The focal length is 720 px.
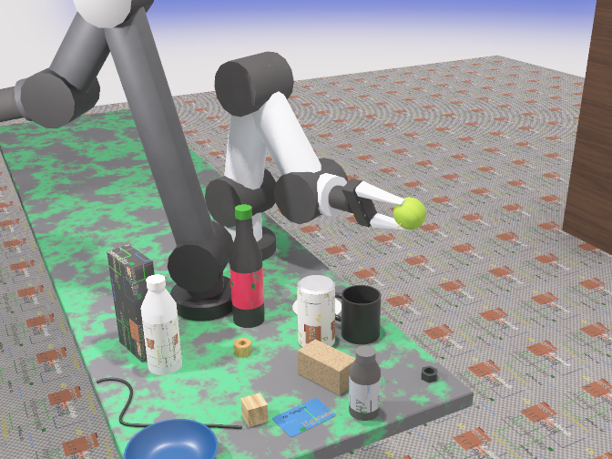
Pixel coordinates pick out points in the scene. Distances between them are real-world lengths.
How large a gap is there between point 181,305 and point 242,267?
0.526 feet

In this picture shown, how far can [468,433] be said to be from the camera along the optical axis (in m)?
2.09

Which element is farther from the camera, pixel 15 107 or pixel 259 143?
pixel 259 143

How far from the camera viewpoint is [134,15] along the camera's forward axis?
118.5 cm

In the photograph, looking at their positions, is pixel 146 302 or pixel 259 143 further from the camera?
pixel 259 143

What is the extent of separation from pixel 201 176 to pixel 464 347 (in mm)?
1097

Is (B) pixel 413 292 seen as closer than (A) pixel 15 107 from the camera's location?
No

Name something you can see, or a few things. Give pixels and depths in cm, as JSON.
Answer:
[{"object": "box", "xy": [325, 366], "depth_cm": 116.2}, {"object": "bottle", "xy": [160, 328], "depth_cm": 117.9}, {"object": "can", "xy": [316, 310], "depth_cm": 123.5}]

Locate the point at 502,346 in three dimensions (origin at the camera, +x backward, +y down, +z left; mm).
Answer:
(-2493, 405, -680)

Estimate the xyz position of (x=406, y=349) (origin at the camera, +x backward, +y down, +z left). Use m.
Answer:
(-1.278, 0.212, -0.178)

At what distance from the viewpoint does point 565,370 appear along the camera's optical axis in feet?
7.76

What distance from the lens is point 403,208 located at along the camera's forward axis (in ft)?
4.30

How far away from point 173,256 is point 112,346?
0.19 meters

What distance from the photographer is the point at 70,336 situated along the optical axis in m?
2.58

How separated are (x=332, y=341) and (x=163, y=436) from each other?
355mm

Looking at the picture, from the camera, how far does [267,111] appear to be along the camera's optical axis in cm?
142.8

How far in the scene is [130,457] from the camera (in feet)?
3.31

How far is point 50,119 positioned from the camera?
4.186 ft
